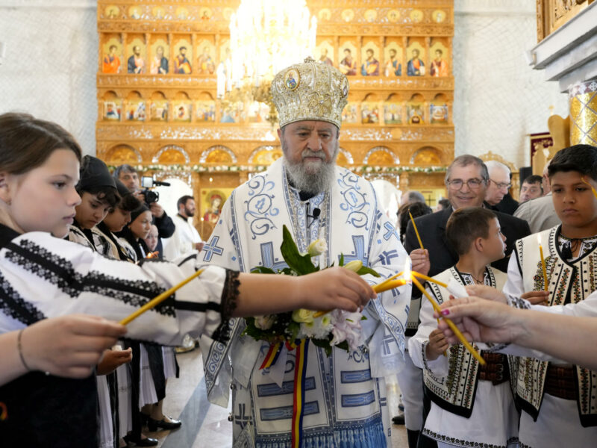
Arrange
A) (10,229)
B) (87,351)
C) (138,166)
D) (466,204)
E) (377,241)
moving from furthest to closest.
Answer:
(138,166) > (466,204) > (377,241) > (10,229) > (87,351)

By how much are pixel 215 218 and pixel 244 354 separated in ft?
33.2

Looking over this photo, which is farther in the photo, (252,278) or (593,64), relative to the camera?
(593,64)

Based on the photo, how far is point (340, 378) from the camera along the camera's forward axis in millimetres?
2195

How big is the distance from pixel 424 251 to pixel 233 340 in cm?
98

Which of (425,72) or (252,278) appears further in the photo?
(425,72)

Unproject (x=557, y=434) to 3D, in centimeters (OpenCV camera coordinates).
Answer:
(99, 80, 212)

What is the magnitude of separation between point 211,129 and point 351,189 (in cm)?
1011

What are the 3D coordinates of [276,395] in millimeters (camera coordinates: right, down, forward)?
(-85, 663, 2150)

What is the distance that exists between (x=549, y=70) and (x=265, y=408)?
3.55 m

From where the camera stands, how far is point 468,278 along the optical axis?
8.66 feet

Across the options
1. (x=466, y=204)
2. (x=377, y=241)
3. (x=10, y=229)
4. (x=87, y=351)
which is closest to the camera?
(x=87, y=351)

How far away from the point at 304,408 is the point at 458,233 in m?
1.13

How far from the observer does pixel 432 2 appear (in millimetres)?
12406

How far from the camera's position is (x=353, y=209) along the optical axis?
2477 millimetres

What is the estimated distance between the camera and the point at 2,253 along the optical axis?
1177 millimetres

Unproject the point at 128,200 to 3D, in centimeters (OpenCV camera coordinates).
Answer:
(-115, -16, 375)

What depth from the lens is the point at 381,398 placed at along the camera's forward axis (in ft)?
7.44

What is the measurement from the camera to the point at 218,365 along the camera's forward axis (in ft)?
7.14

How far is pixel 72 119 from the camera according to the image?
12.7 metres

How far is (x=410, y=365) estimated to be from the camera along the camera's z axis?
3.61 metres

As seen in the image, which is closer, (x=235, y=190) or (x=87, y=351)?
(x=87, y=351)

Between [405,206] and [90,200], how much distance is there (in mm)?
3072
